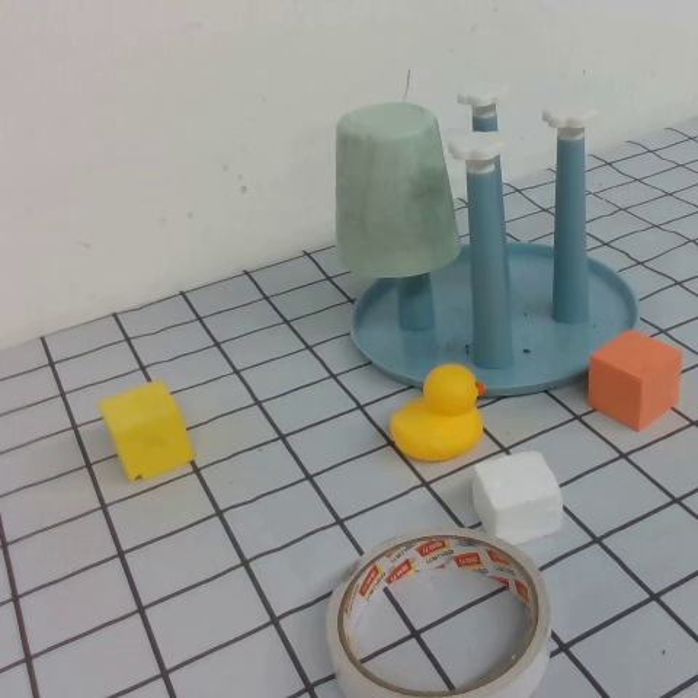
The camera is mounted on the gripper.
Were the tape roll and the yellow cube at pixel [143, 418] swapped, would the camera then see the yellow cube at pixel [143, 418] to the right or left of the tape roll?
right
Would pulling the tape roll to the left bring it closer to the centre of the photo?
yes
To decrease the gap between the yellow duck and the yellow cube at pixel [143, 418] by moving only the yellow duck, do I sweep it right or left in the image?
left
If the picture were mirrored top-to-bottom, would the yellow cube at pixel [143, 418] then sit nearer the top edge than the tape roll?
no
